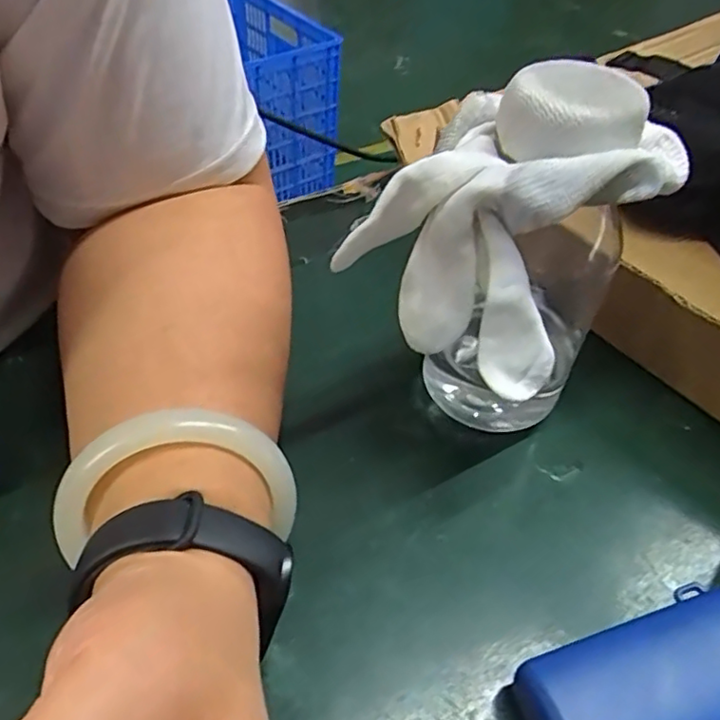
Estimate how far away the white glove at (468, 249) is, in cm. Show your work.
Edge pixels: (623, 72), (411, 349)
Physical span ~ 12.1 cm
Span in pixels = sqrt((623 - 411)**2 + (349 - 72)**2) = 349 px
Focal length ~ 620 px
Distance = focal length * physical span / span in pixels = 620 * 12.1 / 349 = 21.5 cm
